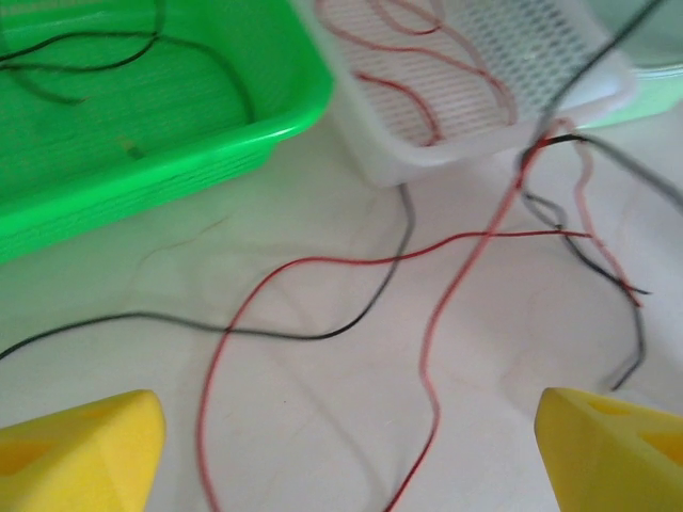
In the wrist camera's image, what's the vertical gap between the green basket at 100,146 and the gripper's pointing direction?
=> 7 millimetres up.
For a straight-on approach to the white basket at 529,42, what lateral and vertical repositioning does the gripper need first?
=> 183 millimetres to the right, 84 millimetres up.
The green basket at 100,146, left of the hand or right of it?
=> Left.
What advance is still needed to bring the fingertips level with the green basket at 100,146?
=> About 262 millimetres.
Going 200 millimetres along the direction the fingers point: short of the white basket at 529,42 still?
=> Yep.
